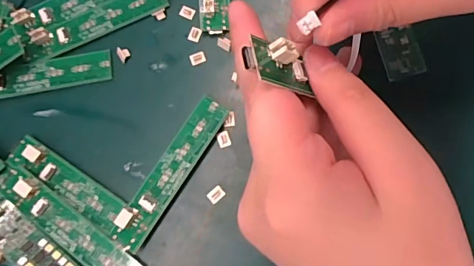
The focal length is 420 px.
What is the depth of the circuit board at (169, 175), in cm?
21.4
